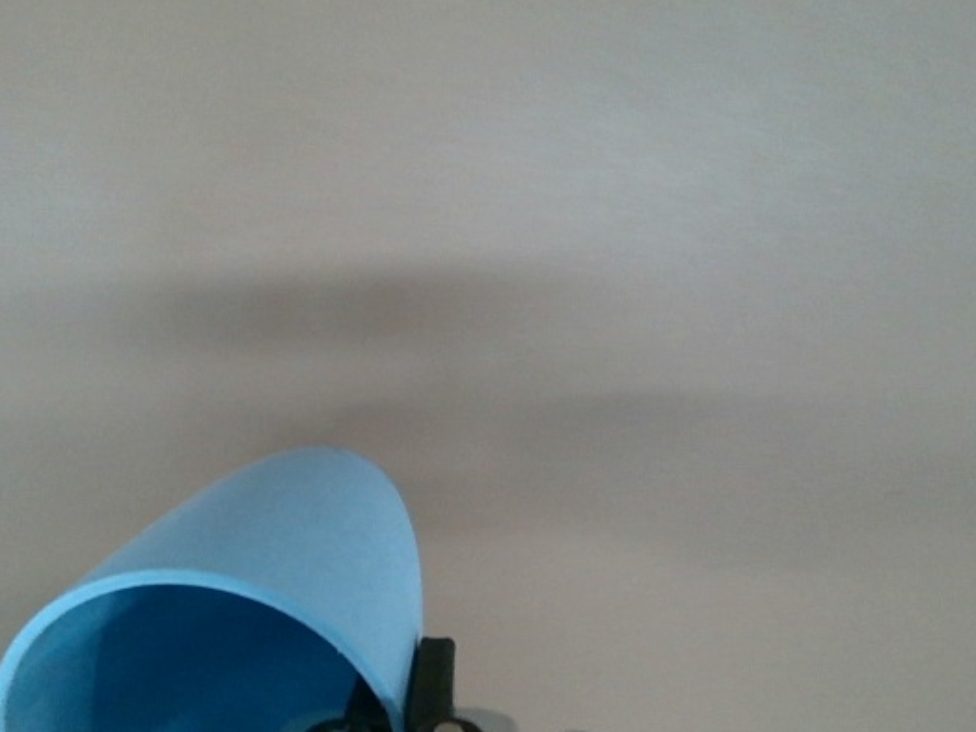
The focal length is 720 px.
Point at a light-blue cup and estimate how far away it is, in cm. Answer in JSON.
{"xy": [235, 626], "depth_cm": 19.4}
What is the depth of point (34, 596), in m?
0.376
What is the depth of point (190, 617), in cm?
18.2
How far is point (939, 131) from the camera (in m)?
0.289
